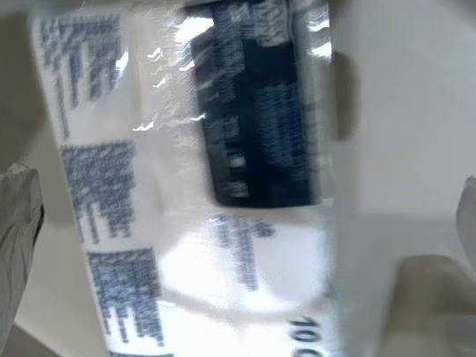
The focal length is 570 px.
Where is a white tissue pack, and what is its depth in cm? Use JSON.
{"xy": [184, 66], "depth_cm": 18.3}
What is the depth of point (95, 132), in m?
0.20
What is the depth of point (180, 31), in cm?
18.0
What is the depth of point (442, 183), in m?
0.22
